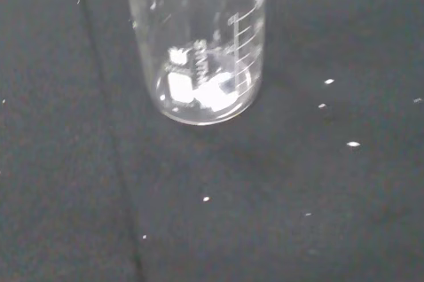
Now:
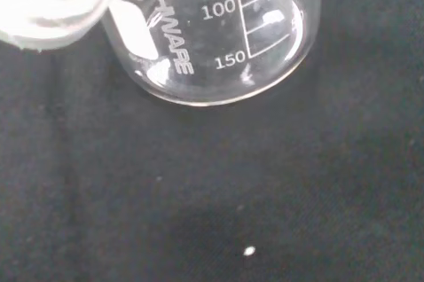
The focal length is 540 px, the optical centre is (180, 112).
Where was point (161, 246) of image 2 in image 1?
[159, 195]
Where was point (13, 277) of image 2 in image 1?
[87, 209]
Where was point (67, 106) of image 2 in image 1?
[109, 119]
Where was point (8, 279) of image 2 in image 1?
[85, 210]
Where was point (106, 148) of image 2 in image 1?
[131, 144]
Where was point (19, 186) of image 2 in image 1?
[86, 164]
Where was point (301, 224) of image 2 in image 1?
[229, 186]
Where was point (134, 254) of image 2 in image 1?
[146, 199]
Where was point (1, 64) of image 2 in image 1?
[69, 92]
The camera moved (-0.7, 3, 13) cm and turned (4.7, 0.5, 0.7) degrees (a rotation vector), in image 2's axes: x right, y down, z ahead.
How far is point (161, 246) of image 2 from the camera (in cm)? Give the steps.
Same point in image 1: (159, 195)
Lens distortion: small
Without the rotation = (159, 195) rotated by (-4.7, -0.5, -0.7) degrees = (155, 241)
Shift in x = 155 - 161 = -6 px, too small to triangulate
Depth by eye ≈ 13.1 cm
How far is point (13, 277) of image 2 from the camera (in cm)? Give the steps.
Same point in image 1: (87, 209)
Lens distortion: small
Without the rotation = (87, 209) rotated by (-4.7, -0.5, -0.7) degrees = (82, 257)
Shift in x = 82 - 13 = 69 px
Pixels from centre = 82 - 180 = -98 px
Depth = (focal length * move right - pixels from centre * move ahead) / shift = (540 * (-0.7) - (-98) * 13) / 69 = (-378 - (-1274)) / 69 = 896 / 69 = 13.0 cm
